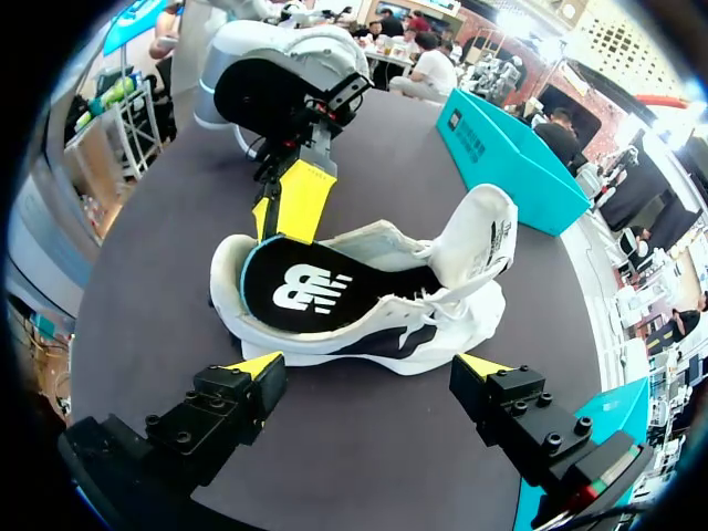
Which sits closer to the camera, the black insole at (319, 290) or point (482, 91), in this frame? black insole at (319, 290)
In this image, which is closer: point (247, 167) or the shoe at (377, 332)? shoe at (377, 332)
Which is nearer in depth, point (449, 107) or point (209, 176)? point (209, 176)
What's the z-distance of point (340, 225) from the camera? (in cm) Digits only. 29.4
For point (197, 221) and point (524, 111), whose distance to the camera is larger? point (524, 111)
